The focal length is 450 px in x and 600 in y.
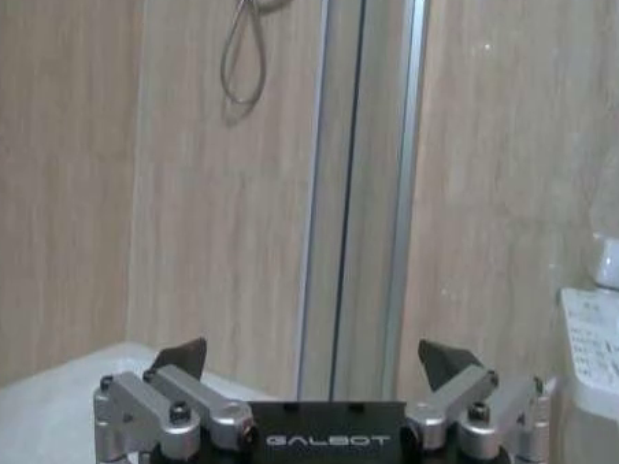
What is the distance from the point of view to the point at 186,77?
995 mm

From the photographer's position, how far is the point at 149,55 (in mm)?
1018

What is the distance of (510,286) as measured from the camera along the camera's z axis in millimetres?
837

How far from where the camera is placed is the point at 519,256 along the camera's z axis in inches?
32.72
